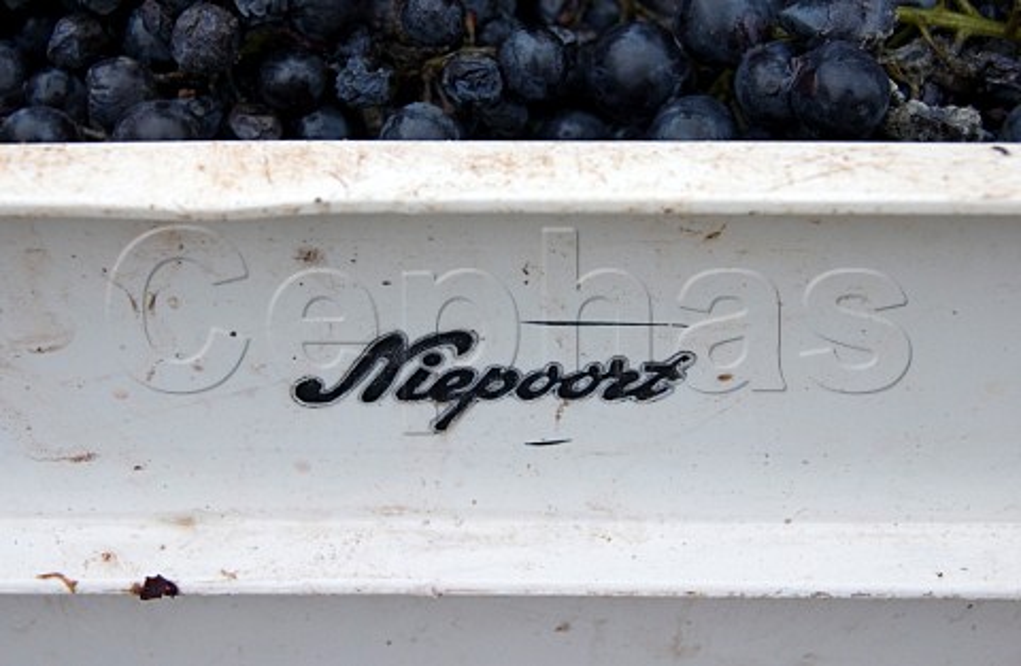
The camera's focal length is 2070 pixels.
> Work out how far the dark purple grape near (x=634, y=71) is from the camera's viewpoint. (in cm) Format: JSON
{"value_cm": 33.7}
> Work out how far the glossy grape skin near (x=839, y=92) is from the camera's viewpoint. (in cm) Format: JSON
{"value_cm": 32.0}
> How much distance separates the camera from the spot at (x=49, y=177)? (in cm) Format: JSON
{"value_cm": 29.0}
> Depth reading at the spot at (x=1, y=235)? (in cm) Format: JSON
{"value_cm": 30.0}
